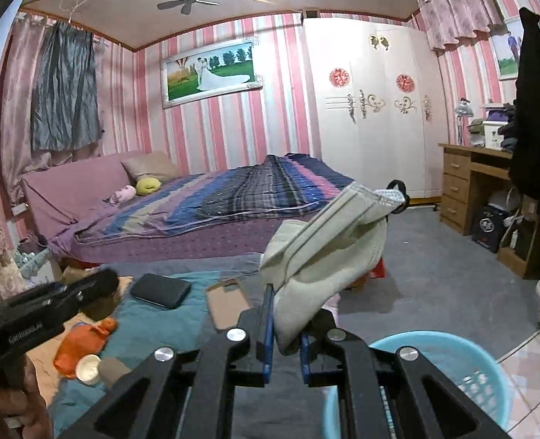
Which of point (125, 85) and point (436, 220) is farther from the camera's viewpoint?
point (125, 85)

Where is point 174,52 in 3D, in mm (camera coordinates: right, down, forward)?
(-1301, -2228, 2381)

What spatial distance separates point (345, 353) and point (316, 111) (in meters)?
2.32

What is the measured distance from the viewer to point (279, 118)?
2.67 meters

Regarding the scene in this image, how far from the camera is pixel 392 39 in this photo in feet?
5.70

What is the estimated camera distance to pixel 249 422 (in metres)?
0.19

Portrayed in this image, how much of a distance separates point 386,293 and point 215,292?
96.1 centimetres

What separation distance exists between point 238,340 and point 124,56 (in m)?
3.61

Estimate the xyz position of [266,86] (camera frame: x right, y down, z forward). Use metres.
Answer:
(-0.066, -1.602, 2.537)

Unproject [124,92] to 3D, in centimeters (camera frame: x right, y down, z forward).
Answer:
(-191.6, -165.4, 232.6)

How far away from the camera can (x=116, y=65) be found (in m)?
2.02

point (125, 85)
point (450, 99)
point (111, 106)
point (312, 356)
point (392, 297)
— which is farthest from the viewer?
point (125, 85)

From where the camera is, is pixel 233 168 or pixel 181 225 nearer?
pixel 181 225

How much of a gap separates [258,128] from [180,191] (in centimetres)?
148.8

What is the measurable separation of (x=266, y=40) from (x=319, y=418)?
3243 millimetres

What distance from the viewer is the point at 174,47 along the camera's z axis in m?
2.36

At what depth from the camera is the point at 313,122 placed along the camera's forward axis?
2631 mm

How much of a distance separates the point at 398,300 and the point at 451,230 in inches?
44.32

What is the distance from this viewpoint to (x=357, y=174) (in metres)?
2.23

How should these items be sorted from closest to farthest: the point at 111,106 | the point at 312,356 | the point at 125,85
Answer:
the point at 312,356 < the point at 111,106 < the point at 125,85

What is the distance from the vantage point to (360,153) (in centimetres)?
216.1

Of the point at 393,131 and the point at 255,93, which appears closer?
the point at 393,131

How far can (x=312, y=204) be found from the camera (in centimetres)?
98.2
